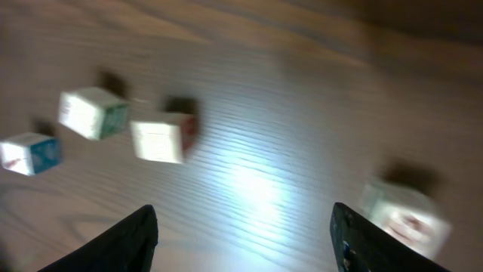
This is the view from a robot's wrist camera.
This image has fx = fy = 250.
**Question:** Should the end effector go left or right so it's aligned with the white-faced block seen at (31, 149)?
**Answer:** left

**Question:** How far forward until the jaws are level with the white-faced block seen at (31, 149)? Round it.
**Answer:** 5 in

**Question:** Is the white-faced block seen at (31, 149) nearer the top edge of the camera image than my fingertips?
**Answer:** yes

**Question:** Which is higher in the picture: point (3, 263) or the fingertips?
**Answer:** the fingertips

